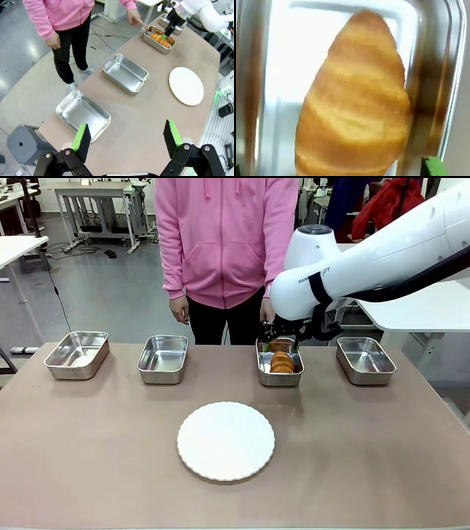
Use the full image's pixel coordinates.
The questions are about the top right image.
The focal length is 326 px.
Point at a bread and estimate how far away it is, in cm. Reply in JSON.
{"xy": [354, 114], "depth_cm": 17.6}
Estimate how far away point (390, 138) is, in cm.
17.9
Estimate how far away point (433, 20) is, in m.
0.188
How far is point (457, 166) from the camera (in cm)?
22.8
